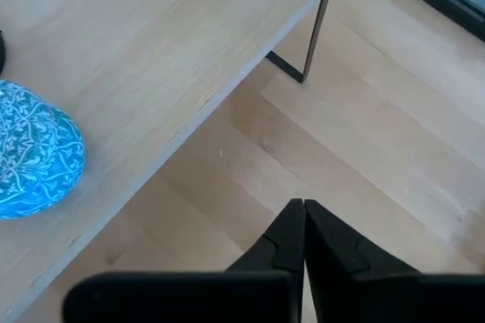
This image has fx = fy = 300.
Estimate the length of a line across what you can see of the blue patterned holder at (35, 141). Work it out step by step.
True span: about 5.4 cm
Edge pixels: (36, 96), (36, 212)
Span in the image = 212 - 96 = 116 px
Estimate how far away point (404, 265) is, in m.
0.06
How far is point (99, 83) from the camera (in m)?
0.18
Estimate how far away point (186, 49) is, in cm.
18.5
